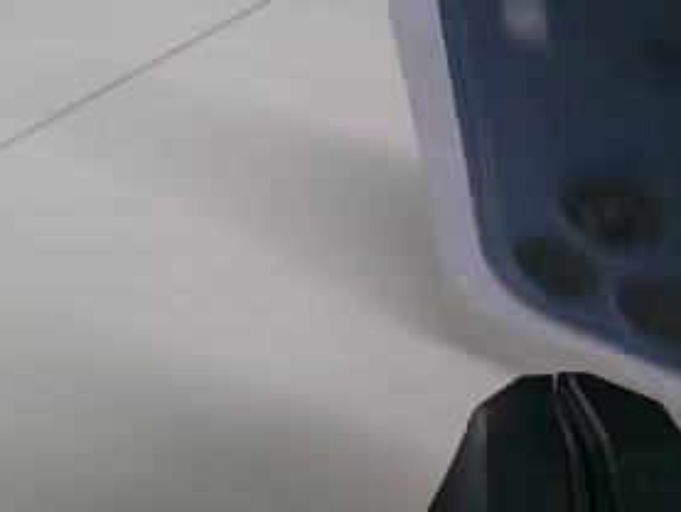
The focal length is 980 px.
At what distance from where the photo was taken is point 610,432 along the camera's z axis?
7.5cm

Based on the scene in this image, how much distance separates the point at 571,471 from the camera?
0.07 m

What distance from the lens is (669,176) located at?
114 millimetres

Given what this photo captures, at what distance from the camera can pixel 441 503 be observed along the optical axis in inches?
2.89

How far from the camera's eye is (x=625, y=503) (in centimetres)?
6.7

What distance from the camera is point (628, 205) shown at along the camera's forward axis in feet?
0.41
